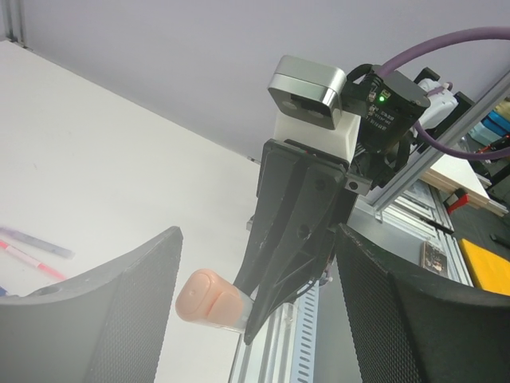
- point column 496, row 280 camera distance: 1643mm
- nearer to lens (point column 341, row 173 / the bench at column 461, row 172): point column 341, row 173
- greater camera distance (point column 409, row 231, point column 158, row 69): point column 409, row 231
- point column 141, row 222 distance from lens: 539mm
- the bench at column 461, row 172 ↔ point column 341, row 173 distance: 1133mm
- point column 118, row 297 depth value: 85mm
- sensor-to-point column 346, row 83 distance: 179mm
